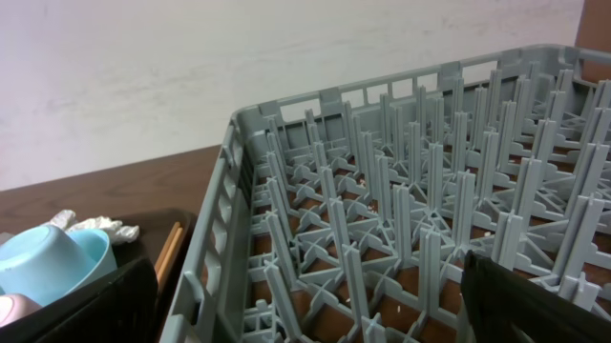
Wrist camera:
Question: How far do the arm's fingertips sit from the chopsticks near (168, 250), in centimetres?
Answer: About 31.5 centimetres straight-line.

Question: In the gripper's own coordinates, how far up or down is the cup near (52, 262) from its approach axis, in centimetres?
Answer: Go 12.5 centimetres down.

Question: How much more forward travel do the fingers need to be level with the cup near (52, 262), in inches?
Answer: Looks like 5.9 inches.

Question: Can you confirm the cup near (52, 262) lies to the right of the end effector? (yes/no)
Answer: no

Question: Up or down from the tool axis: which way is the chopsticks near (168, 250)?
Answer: Move down.

